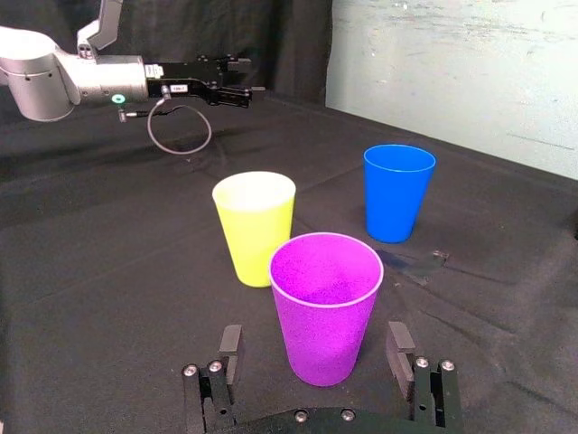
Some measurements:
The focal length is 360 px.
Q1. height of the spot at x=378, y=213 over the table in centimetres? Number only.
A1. 3.3

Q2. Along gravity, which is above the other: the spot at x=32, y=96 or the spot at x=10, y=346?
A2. spot at x=32, y=96

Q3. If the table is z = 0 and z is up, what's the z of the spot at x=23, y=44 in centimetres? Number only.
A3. 16.8

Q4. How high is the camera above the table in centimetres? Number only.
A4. 20.9

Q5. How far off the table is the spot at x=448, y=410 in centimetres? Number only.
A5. 9.2

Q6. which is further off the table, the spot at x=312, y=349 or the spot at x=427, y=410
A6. spot at x=427, y=410

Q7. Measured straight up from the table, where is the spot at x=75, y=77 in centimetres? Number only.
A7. 13.2

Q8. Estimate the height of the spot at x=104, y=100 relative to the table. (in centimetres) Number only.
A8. 10.3

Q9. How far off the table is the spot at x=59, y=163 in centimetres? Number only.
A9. 0.0

